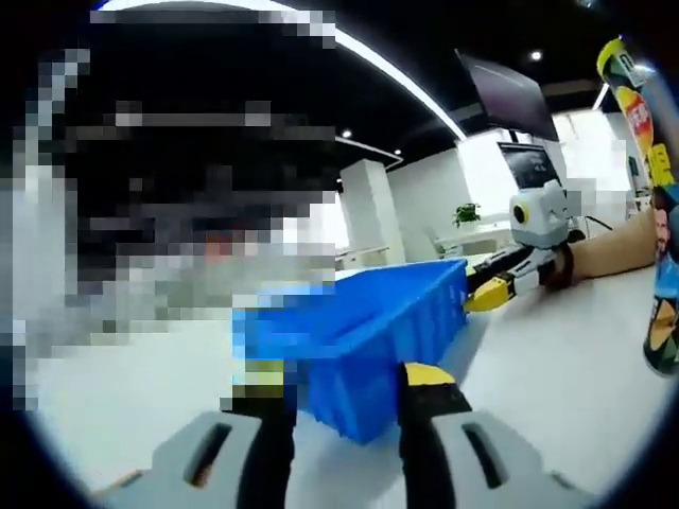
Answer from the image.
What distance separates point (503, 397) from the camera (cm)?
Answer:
9.9 centimeters, roughly.
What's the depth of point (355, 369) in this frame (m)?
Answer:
Depth: 0.092 meters.
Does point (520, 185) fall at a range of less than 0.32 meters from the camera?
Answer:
no
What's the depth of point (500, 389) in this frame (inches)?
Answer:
4.2 inches.
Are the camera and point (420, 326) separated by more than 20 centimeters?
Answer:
no
